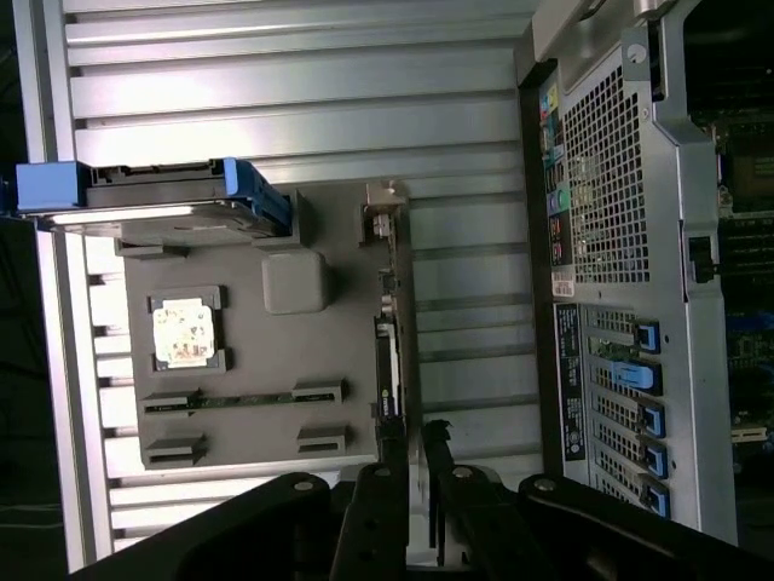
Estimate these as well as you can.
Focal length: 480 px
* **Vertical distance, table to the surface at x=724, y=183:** 1.6 centimetres
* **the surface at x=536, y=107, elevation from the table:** 1.8 centimetres
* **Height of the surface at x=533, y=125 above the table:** 1.7 centimetres
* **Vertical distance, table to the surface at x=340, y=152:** 0.0 centimetres
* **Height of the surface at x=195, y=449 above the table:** 2.2 centimetres
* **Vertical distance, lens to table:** 36.6 centimetres
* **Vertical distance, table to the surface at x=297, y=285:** 14.5 centimetres
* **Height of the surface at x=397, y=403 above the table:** 8.0 centimetres
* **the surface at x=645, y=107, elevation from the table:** 14.6 centimetres
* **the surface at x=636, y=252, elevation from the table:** 12.8 centimetres
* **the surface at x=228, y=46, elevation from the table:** 0.0 centimetres
